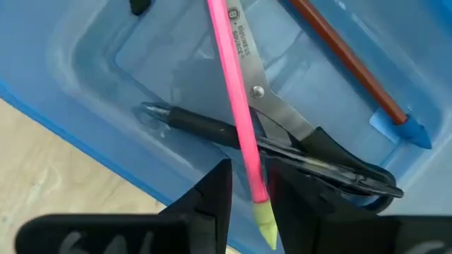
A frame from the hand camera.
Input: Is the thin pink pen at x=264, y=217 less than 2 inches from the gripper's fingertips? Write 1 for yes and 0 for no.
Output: 1
